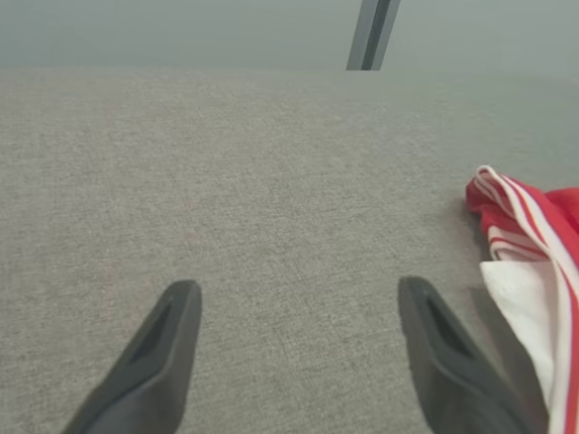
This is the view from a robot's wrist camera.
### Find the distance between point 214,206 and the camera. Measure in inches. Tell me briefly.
The distance between the lens and point 214,206 is 8.7 inches.

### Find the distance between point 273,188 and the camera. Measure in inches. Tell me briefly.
The distance between the lens and point 273,188 is 9.4 inches.

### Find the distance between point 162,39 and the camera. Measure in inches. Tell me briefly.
The distance between the lens and point 162,39 is 24.9 inches.

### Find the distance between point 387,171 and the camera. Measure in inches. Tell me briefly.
The distance between the lens and point 387,171 is 10.8 inches.

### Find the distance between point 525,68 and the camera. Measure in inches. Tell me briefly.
The distance between the lens and point 525,68 is 34.9 inches.

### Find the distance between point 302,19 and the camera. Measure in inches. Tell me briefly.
The distance between the lens and point 302,19 is 27.1 inches.

